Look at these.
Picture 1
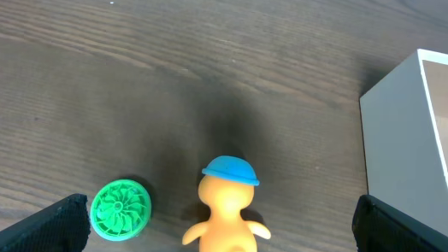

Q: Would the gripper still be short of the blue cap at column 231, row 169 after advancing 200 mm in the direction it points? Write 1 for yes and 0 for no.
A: 0
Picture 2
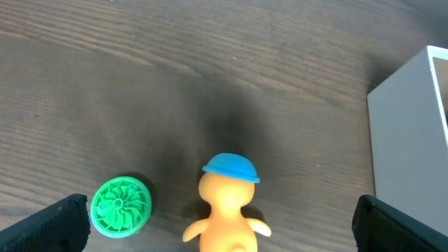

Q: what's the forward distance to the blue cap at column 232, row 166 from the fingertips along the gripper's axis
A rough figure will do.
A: 132 mm.
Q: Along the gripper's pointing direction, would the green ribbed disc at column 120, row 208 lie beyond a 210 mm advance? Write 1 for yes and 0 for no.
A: 0
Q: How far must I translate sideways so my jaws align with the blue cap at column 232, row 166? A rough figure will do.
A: 14 mm right.
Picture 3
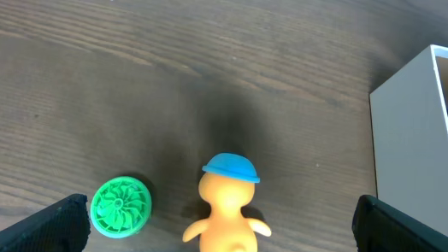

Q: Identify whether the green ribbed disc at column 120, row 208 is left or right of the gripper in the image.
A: Left.
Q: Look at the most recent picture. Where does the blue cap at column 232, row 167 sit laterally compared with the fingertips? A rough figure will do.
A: 14 mm right.
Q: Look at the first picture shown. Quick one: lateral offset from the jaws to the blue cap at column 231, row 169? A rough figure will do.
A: 13 mm right.
